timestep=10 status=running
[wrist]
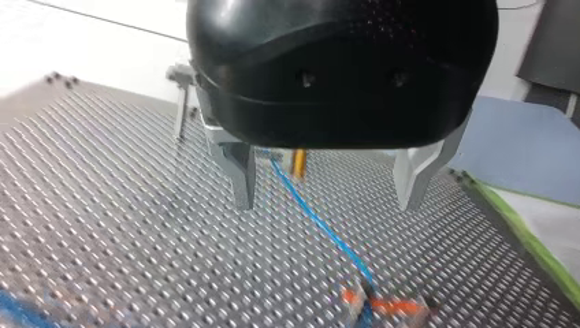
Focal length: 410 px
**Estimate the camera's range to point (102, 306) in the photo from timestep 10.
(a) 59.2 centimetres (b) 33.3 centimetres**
b

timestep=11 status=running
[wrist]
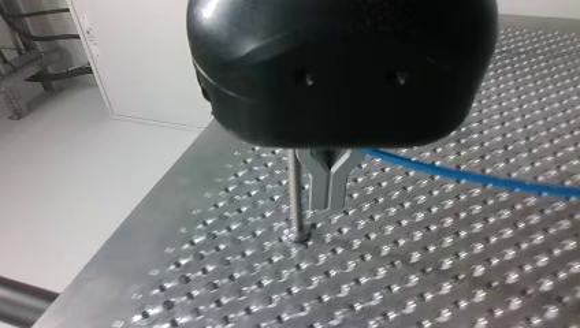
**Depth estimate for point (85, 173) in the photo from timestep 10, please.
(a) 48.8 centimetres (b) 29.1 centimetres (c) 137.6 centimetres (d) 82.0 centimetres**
a

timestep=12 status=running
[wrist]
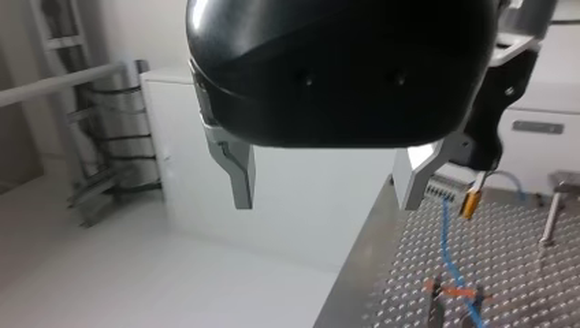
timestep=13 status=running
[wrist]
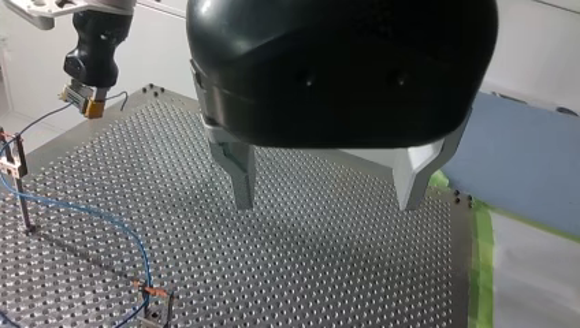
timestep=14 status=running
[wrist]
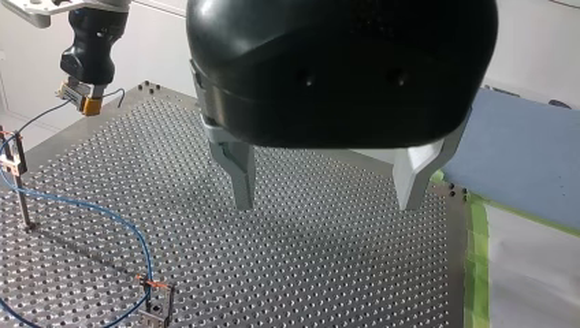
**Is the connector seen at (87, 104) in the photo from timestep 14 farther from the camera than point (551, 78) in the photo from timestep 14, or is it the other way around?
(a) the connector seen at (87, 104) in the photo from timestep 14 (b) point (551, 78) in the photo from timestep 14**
b

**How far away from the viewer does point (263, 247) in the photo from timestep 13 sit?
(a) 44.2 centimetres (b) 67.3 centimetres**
b

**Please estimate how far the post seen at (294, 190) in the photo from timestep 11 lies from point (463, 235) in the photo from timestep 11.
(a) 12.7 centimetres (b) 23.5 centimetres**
a

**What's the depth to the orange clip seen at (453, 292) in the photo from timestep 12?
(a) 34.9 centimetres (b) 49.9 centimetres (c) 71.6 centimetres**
b

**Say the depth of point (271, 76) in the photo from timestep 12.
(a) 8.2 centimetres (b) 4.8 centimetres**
a

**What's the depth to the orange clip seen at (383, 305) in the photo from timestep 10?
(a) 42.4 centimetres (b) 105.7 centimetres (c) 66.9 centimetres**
a

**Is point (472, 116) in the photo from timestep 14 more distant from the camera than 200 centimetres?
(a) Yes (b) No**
b

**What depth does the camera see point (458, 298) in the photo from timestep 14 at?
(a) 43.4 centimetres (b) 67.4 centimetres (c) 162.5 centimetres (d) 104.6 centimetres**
b

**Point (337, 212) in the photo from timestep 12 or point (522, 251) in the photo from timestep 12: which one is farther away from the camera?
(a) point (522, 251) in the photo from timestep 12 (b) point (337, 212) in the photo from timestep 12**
b

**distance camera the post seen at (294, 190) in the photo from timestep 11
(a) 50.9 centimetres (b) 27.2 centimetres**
b

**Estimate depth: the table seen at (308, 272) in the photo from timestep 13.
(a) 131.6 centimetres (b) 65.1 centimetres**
b

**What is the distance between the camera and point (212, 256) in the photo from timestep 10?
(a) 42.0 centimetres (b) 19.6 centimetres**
a

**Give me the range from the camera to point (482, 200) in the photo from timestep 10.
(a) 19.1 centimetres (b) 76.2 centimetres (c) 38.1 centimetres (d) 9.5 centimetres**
b

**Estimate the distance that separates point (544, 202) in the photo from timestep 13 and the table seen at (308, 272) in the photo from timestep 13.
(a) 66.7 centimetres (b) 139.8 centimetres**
a

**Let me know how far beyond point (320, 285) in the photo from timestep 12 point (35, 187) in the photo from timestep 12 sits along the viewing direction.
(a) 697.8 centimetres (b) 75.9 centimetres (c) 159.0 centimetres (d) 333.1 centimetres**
b

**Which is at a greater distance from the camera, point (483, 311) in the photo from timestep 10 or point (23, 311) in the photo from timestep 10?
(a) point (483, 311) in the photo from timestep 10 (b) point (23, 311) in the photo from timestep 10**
a

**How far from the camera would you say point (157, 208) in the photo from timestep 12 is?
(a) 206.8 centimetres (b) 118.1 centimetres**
a

